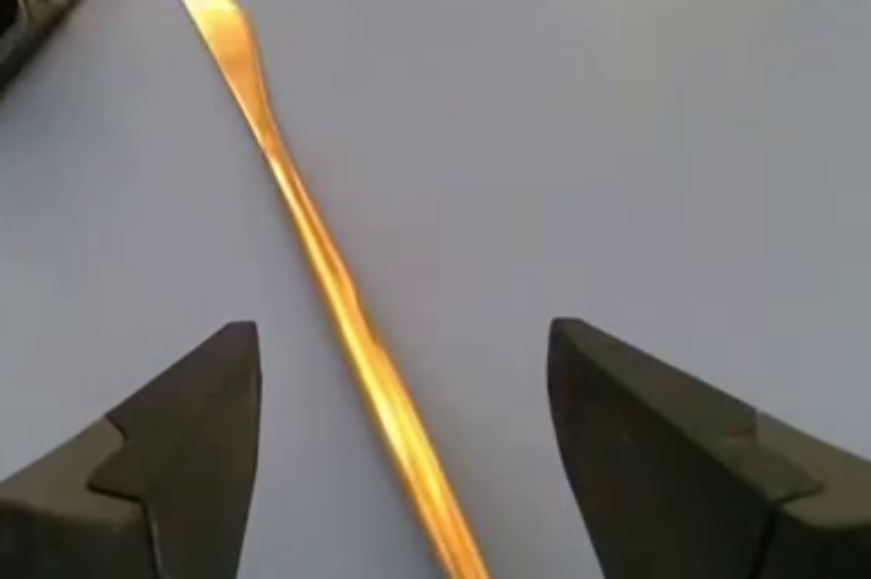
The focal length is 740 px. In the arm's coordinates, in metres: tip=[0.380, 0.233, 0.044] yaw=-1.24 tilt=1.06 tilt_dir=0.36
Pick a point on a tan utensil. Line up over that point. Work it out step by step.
Tan utensil: pixel (222, 21)
Where the gripper would land: (393, 479)
Gap right in the image ≈ -0.046 m
Gap up in the image ≈ 0.147 m
Image right, in the arm's axes = (cos(yaw), sin(yaw)) = (cos(-1.24), sin(-1.24)) = (0.325, -0.946)
Image up, in the arm's axes = (-sin(yaw), cos(yaw)) = (0.946, 0.325)
Move = gap right · image right + gap up · image up = -0.046 · (0.325, -0.946) + 0.147 · (0.946, 0.325) = (0.124, 0.091) m
Goal = tip + move = (0.380, 0.233) + (0.124, 0.091) = (0.504, 0.324) m
Length of the move = √(0.124² + 0.091²) = 0.154 m
Lined up before moving (within 0.02 m)? 0.154 ≥ 0.02, so no
